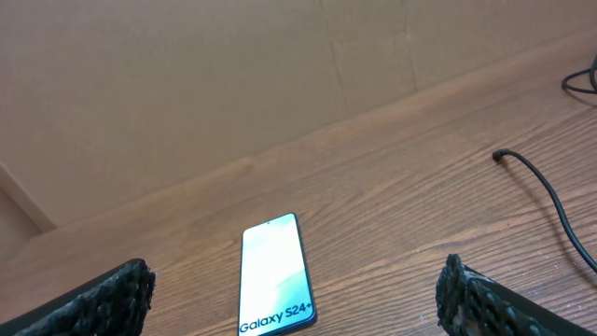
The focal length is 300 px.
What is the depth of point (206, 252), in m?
0.404
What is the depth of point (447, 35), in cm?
58.9
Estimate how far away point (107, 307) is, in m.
0.075
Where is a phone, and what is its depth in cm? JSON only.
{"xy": [276, 306], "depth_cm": 28.5}
